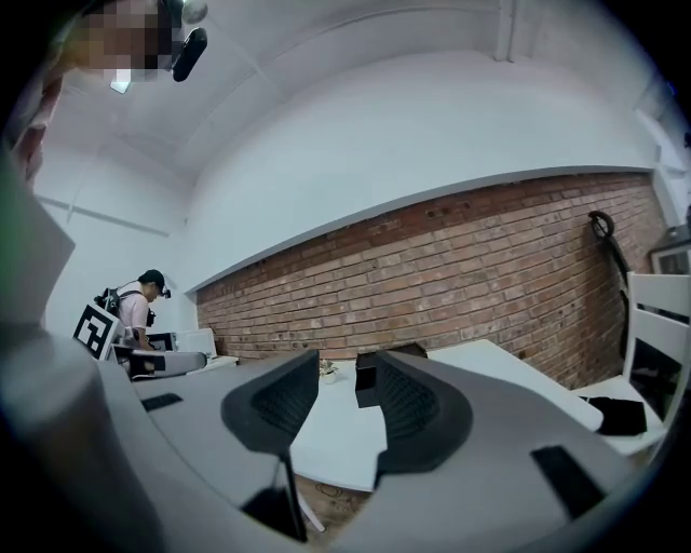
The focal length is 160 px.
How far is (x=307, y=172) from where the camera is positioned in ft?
2.799

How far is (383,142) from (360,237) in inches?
20.88

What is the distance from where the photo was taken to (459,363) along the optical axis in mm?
464

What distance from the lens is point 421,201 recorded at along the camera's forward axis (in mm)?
744

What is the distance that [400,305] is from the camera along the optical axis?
72.6cm

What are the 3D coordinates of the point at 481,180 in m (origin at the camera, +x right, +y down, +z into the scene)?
(0.599, -0.419, 0.548)

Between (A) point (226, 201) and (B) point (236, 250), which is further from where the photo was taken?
(A) point (226, 201)

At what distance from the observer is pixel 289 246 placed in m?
0.931

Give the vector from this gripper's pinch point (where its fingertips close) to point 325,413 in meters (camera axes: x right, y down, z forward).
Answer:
(-0.053, 0.331, 0.261)

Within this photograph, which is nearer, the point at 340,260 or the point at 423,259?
the point at 423,259

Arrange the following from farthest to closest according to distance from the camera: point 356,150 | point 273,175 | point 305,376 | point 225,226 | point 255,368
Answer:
point 225,226 > point 273,175 > point 356,150 > point 305,376 > point 255,368

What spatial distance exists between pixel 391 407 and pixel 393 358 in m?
0.034

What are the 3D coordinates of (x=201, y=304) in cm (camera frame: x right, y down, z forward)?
(-157.9, 32.2, 140.2)

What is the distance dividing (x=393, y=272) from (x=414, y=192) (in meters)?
0.372

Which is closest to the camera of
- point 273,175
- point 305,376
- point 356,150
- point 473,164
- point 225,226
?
point 305,376

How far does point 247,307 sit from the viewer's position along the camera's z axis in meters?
1.092

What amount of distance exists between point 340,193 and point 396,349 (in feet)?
2.446

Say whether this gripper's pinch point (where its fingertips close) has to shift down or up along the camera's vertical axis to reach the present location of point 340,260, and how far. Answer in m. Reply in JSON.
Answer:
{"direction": "up", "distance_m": 0.125}

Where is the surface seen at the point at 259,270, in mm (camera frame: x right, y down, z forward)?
(-627, -27, 1084)

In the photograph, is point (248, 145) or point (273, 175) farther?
point (248, 145)

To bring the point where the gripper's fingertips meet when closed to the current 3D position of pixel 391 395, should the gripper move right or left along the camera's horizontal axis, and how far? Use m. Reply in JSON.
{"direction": "right", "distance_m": 0.035}

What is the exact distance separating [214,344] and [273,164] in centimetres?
148.9

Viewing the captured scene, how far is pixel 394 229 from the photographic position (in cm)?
77.9

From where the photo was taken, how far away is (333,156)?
804 millimetres

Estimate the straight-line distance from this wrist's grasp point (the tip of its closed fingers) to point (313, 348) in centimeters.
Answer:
85.1

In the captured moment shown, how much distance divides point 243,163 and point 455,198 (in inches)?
66.61

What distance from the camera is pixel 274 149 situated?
3.353 feet
